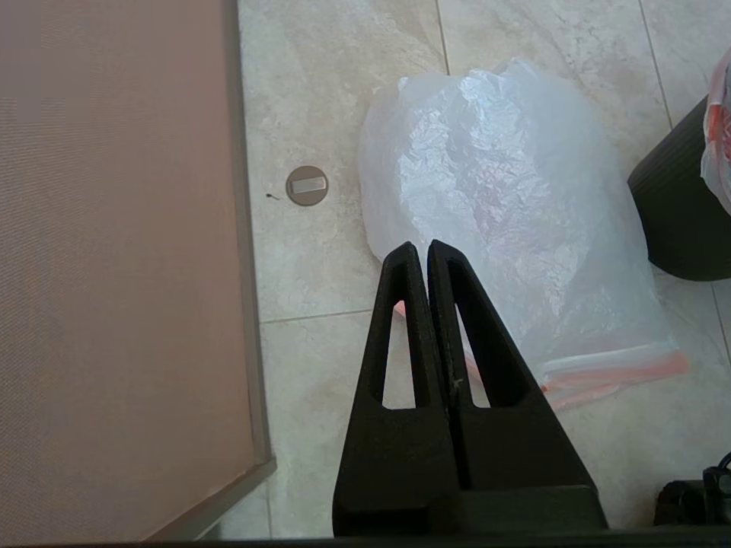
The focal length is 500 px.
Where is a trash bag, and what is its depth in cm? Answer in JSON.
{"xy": [492, 176], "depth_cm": 53.9}
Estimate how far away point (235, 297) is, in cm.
57.5
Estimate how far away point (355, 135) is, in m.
0.721
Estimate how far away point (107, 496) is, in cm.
31.0
